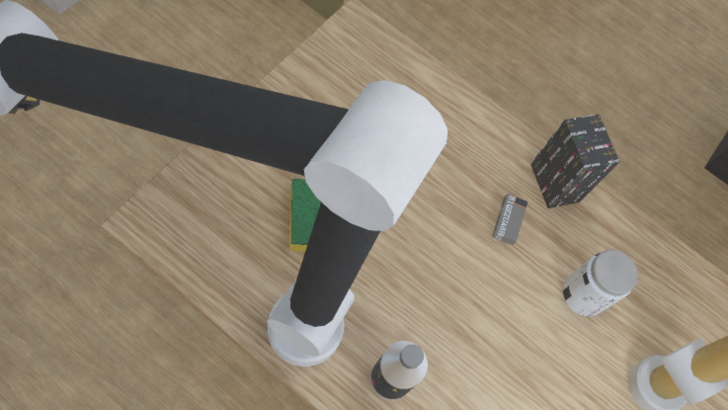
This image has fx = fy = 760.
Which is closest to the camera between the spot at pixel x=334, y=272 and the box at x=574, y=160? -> the spot at pixel x=334, y=272
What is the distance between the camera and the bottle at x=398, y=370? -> 1012 mm
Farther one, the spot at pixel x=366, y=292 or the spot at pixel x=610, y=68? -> the spot at pixel x=610, y=68
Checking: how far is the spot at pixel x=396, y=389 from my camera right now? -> 1048 mm
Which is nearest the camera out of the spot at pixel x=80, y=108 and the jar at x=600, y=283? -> the spot at pixel x=80, y=108
